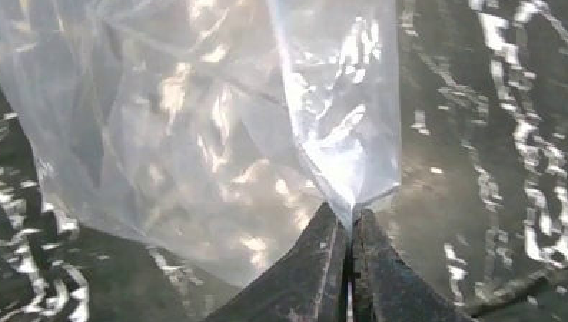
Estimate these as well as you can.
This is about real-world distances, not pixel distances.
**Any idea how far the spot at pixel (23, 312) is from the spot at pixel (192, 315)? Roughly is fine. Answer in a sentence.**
The distance from the spot at pixel (23, 312) to the spot at pixel (192, 315) is 12 inches.

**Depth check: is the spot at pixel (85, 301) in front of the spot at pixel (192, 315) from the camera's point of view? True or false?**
False

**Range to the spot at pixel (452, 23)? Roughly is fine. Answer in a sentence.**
The spot at pixel (452, 23) lies at roughly 16 inches from the camera.

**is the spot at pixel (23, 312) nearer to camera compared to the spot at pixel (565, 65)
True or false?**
True

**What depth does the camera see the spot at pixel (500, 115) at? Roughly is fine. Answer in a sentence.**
From the lens, the spot at pixel (500, 115) is about 16 inches away.

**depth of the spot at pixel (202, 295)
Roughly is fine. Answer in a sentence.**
The camera sees the spot at pixel (202, 295) at a depth of 4 inches.

